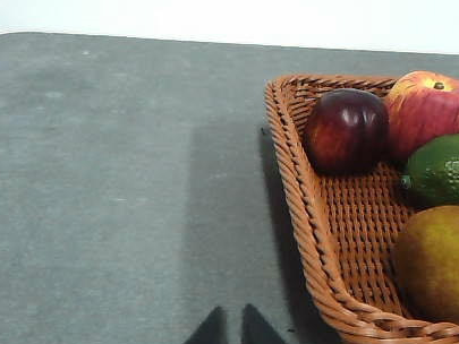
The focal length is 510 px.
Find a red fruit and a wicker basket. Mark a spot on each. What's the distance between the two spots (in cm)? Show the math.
Red fruit: at (346, 129), depth ≈ 36.5 cm
Wicker basket: at (348, 220), depth ≈ 34.7 cm
Difference across the image ≈ 6.4 cm
Depth difference = 36.5 - 34.7 = 1.8 cm
Straight-line distance = sqrt(difference across the image^2 + depth difference^2) = sqrt(6.4^2 + 1.8^2) = 6.6 cm
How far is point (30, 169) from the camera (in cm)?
39.5
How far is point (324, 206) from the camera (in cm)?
35.9
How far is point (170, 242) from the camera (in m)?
0.33
